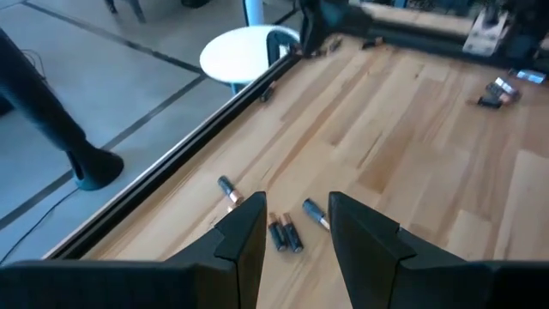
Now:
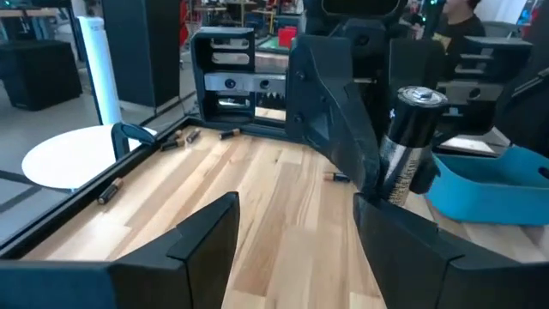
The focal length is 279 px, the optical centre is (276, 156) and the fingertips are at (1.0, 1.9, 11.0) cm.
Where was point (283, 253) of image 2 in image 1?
[404, 165]
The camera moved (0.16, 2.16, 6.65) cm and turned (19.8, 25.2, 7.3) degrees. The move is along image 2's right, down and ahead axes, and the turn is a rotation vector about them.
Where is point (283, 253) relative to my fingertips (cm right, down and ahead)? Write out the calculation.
Match in image 1: (404, 165)
Lens distortion: small
With the camera's turn undone = (404, 165) rotated by (-19.8, -25.2, -7.3) degrees = (282, 253)
Shift in x = 282 - 283 = -1 px, too small to triangulate
Estimated depth ≈ 34.4 cm
Right of the camera = (x - centre x) × depth / focal length = (283 - 276) × 34.4 / 279 = 0.9 cm
Down from the camera = (y - centre y) × depth / focal length = (253 - 156) × 34.4 / 279 = 12.0 cm
From the fingertips = (right, down, depth) - fingertips = (0.9, 12.0, 34.4) - (1.0, 1.9, 11.0) = (-0.1, 10.1, 23.4) cm
Between the fingers? no
